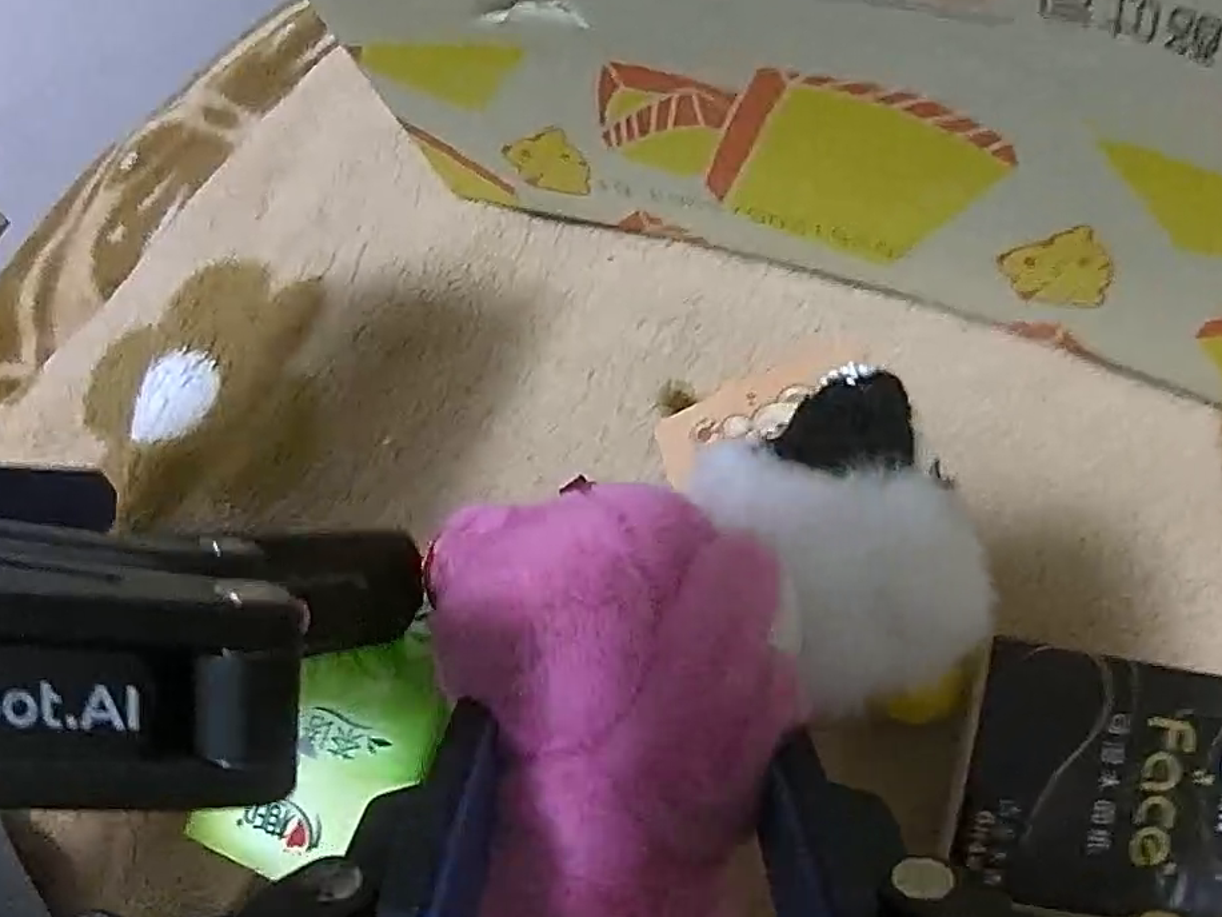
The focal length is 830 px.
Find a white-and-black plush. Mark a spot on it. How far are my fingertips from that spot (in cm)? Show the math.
Where the fingertips would meet: pixel (632, 740), depth ≈ 12.9 cm
White-and-black plush: pixel (841, 523), depth ≈ 11.8 cm
Forward = object depth - fingertip depth = 11.8 - 12.9 = -1.1 cm
Right of the fingertips ≈ 3.0 cm
Down from the fingertips ≈ -3.5 cm
Distance = √(forward² + right² + down²) = √((-1.1)² + 3.0² + (-3.5)²) = 4.7 cm
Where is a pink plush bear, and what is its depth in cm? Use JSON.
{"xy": [618, 764], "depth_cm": 10.2}
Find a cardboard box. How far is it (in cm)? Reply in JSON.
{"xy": [894, 82], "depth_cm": 12.1}
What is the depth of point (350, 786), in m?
0.140
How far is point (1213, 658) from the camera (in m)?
0.133
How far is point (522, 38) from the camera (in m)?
0.152
